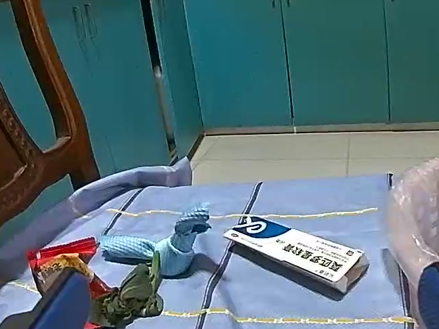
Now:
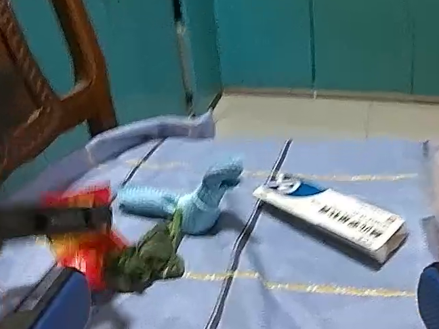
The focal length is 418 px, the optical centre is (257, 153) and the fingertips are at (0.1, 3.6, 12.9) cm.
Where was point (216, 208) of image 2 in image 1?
[190, 251]
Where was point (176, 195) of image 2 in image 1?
[154, 241]
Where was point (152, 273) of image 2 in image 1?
[133, 312]
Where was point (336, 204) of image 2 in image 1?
[299, 242]
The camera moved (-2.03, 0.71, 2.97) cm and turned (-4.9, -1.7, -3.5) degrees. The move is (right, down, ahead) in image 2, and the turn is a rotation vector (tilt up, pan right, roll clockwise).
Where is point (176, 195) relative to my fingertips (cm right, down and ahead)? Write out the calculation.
Same point in image 1: (154, 241)
Lens distortion: too large to triangulate
Depth ≈ 38.1 cm
Right of the camera = (x − centre x) × depth ÷ focal length = (176 − 257) × 38.1 ÷ 418 = -7.4 cm
Down from the camera = (y − centre y) × depth ÷ focal length = (195 − 153) × 38.1 ÷ 418 = 3.8 cm
Offset = (right, down, depth) − fingertips = (-7.4, 3.8, 38.1) − (0.1, 3.6, 12.9) = (-7.5, 0.2, 25.2) cm
Would closing now pinch that exact spot? no
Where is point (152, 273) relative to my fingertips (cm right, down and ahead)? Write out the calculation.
Same point in image 1: (133, 312)
Lens distortion: too large to triangulate
Depth ≈ 31.3 cm
Right of the camera ≈ -8.3 cm
Down from the camera ≈ 9.4 cm
Offset = (right, down, depth) − fingertips = (-8.3, 9.4, 31.3) − (0.1, 3.6, 12.9) = (-8.4, 5.8, 18.4) cm
Would closing now pinch that exact spot? no
